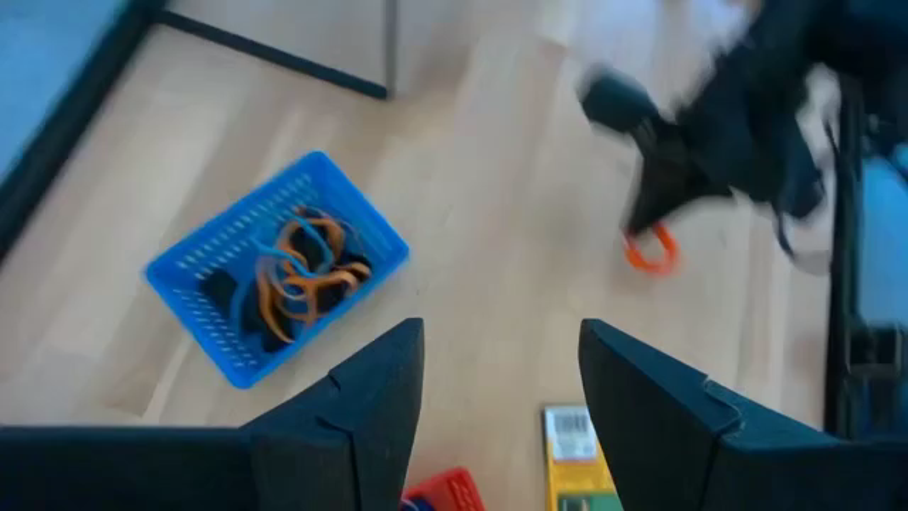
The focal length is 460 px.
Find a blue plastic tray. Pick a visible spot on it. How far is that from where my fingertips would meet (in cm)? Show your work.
Where the fingertips would meet: pixel (500, 340), depth ≈ 11.0 cm
Blue plastic tray: pixel (314, 183), depth ≈ 38.2 cm
Forward = object depth - fingertip depth = 38.2 - 11.0 = 27.2 cm
Right of the fingertips ≈ -13.0 cm
Down from the fingertips ≈ -8.3 cm
Straight-line distance = sqrt(forward^2 + right^2 + down^2) = sqrt(27.2^2 + (-13.0)^2 + (-8.3)^2) = 31.3 cm
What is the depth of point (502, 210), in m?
0.432
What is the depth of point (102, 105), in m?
0.398
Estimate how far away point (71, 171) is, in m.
0.380
